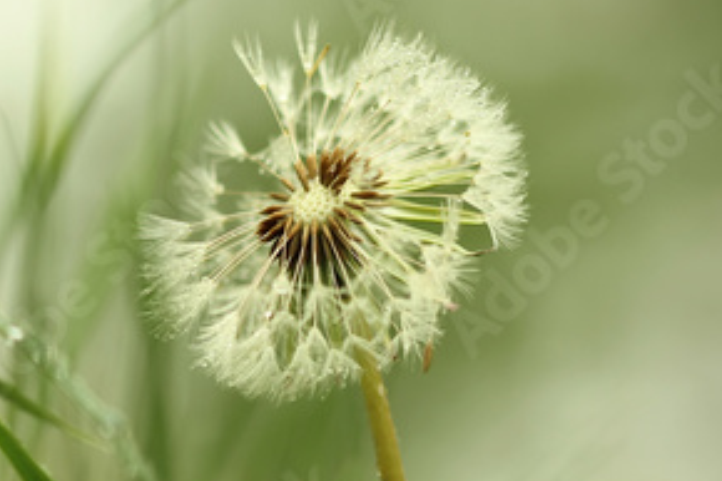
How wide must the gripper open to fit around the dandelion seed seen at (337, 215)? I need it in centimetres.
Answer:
4.3 cm
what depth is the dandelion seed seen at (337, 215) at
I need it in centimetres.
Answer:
23.9 cm
